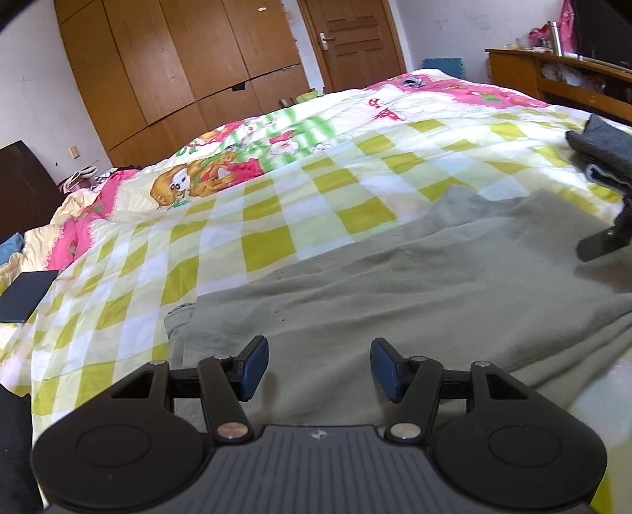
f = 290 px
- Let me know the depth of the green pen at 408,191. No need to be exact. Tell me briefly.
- This photo doesn't show any green pen.
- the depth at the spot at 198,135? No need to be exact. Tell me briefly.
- In this image, the depth of the spot at 198,135 is roughly 190 cm.
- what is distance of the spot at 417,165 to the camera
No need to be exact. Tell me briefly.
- The distance between the lens and the spot at 417,165 is 38 cm.
